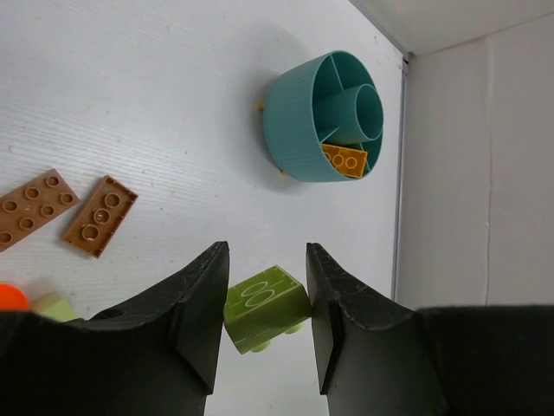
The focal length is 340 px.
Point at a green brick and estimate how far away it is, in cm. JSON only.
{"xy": [268, 305], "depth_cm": 12.6}
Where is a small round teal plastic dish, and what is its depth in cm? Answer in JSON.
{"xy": [324, 101], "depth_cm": 38.9}
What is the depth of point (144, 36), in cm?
31.9
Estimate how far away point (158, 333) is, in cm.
6.3
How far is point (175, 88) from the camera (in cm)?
34.2
